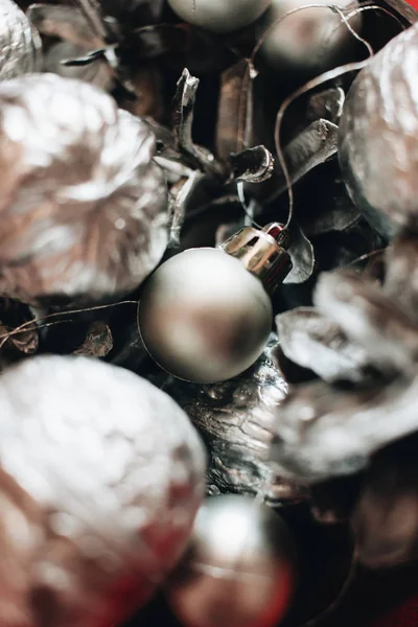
the ornament metal cap real width:
0.015 m.
the silver christmas ornament ball near x=205, y=316 width across:
0.029 m.
